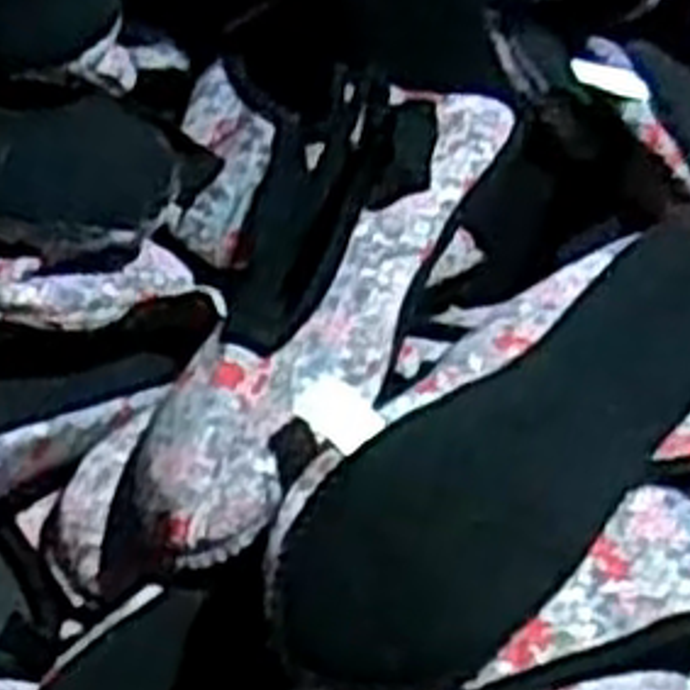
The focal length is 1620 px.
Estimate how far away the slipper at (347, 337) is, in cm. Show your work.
Opposite edges: (510, 108), (106, 591)
True span across the view ≈ 26.7 cm
Span in the image = sqrt((510 - 106)^2 + (591 - 108)^2) = 630 px
Depth = focal length * true span / span in the image = 1620 * 26.7 / 630 = 68.7 cm
